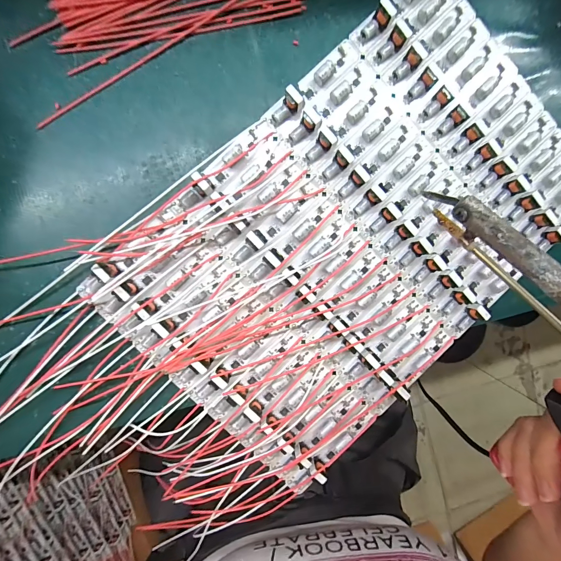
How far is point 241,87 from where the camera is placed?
8.04 inches

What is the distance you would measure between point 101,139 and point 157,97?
41 millimetres

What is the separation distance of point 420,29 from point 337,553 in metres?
0.359

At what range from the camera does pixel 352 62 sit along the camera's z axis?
0.200 metres

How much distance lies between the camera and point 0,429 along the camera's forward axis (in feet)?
0.688

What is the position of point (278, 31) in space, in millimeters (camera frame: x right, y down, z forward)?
(1, -153, 202)

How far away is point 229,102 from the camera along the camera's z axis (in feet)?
0.670

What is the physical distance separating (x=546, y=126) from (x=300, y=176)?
175 mm

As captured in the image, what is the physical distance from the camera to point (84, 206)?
0.207m

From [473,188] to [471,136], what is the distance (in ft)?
0.109

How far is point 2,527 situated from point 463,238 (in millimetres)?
513

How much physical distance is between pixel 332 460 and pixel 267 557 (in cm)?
8.4

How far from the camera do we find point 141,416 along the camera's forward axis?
0.696 ft

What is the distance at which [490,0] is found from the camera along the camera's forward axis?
20.3 cm

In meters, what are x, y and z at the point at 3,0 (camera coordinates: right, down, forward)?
(-0.148, -0.152, 0.198)

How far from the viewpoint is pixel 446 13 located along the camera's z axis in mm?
198

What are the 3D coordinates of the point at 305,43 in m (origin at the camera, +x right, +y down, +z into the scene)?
(0.018, -0.147, 0.202)

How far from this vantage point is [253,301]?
0.677 feet
